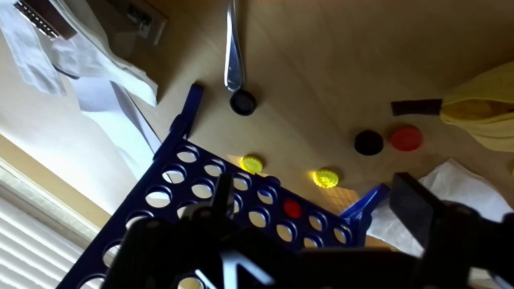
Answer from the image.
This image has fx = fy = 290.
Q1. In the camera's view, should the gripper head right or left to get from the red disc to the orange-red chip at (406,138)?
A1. right

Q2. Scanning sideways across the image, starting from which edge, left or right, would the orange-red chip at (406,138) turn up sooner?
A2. right

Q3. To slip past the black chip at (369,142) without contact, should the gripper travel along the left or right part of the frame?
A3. left

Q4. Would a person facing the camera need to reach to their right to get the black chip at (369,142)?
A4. no

